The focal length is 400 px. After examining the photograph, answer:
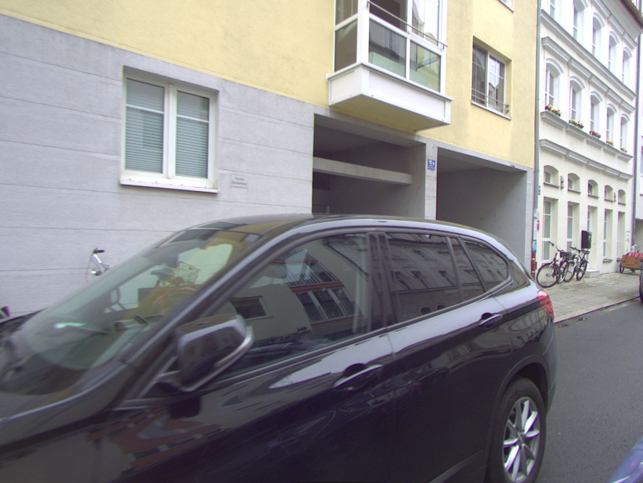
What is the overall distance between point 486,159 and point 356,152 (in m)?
3.21

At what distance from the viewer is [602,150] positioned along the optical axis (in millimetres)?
14507

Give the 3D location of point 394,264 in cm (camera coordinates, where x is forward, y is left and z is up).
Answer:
(283, -54, -16)

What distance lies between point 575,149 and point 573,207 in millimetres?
2170

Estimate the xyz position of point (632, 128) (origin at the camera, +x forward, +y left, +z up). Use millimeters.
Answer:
(16889, -13766, 4761)

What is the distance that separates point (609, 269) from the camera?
50.4ft

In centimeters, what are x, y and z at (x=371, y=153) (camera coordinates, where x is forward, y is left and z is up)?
(920, -123, 195)

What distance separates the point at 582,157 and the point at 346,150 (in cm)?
876

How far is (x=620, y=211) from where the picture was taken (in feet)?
52.8

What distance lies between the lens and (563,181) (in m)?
12.3

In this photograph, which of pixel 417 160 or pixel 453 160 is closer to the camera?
pixel 417 160

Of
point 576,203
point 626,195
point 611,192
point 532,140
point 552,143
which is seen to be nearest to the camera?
point 532,140

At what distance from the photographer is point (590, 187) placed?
13775 millimetres

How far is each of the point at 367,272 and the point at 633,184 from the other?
65.3 feet

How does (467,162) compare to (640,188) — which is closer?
(467,162)

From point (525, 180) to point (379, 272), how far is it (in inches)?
354

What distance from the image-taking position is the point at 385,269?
365 cm

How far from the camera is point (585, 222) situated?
44.3 feet

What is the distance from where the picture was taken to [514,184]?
11015 mm

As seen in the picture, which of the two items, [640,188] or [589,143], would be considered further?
[640,188]

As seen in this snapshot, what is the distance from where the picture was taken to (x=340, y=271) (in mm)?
3382

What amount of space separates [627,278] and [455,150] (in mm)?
9850

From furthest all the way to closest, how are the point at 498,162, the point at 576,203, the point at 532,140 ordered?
the point at 576,203 > the point at 532,140 > the point at 498,162
